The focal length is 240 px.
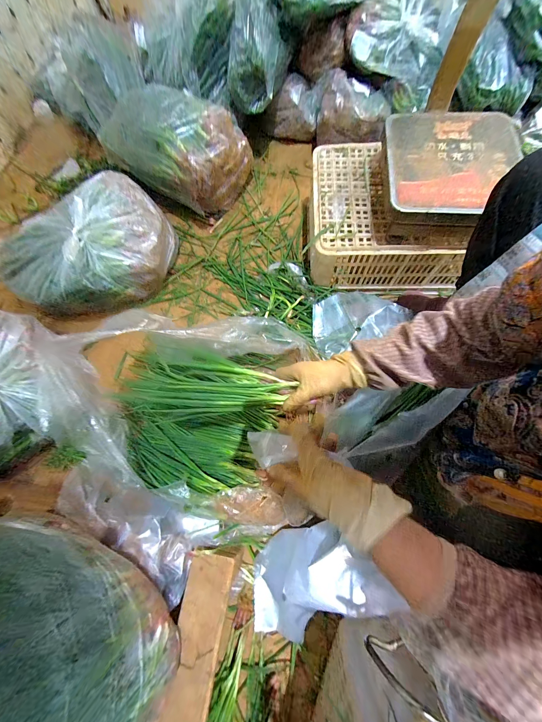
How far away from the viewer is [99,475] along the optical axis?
58.1 cm

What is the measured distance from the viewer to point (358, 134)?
2.729 feet

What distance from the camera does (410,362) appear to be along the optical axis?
329mm

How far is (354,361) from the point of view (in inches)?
13.52

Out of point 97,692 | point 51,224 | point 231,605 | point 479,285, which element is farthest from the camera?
point 51,224

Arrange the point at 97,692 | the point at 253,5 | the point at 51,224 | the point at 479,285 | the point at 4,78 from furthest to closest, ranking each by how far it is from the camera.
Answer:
the point at 4,78, the point at 253,5, the point at 51,224, the point at 479,285, the point at 97,692

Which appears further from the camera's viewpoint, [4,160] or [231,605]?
[4,160]

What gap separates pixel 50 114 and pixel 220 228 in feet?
3.361

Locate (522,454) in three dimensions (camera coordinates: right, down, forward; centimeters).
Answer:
(36.3, 13.5, 33.8)

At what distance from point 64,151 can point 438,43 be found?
1.474 meters

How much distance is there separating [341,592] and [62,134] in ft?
6.273

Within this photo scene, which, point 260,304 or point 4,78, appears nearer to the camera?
point 260,304

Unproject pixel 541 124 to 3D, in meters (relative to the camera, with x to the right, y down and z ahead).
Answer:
(0.853, -0.743, 0.766)

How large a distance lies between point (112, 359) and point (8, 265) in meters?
0.365

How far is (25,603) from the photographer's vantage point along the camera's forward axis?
0.288m

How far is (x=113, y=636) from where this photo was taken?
1.106 ft

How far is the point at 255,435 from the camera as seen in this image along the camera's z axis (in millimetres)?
316

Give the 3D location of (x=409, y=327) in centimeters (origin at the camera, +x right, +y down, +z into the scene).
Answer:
(19.0, -4.5, 32.6)

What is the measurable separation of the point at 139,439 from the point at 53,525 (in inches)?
8.22

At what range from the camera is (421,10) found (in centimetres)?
72.3

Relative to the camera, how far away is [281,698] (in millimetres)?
495

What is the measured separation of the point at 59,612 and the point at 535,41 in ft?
4.969

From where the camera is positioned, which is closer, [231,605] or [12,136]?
[231,605]
